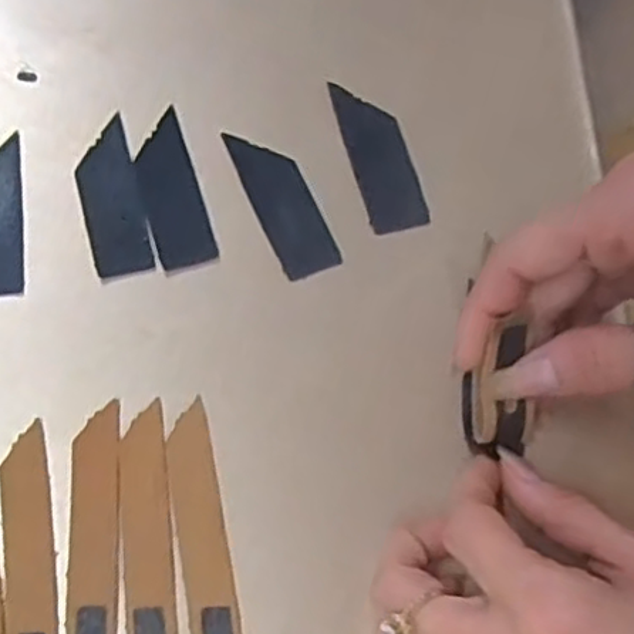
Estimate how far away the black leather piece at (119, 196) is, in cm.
32.6
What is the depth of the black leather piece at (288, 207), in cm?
32.7
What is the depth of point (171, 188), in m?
0.33
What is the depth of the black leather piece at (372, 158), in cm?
33.0
